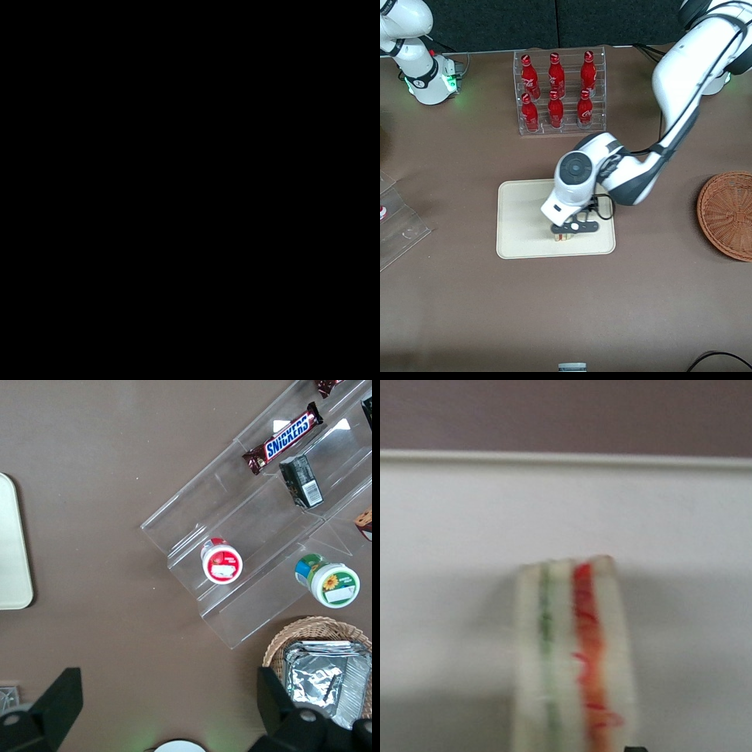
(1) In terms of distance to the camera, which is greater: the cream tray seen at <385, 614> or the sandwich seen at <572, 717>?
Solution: My answer is the cream tray.
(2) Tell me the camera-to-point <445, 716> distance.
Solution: It's roughly 24.4 centimeters from the lens.
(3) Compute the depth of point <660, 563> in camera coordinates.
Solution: It's 25.0 centimeters away.
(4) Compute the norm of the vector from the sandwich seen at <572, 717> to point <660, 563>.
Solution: Estimated: 10.7 centimeters.
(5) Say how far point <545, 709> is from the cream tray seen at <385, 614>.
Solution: Approximately 10.8 centimeters.
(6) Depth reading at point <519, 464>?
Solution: It's roughly 23.5 centimeters from the lens.
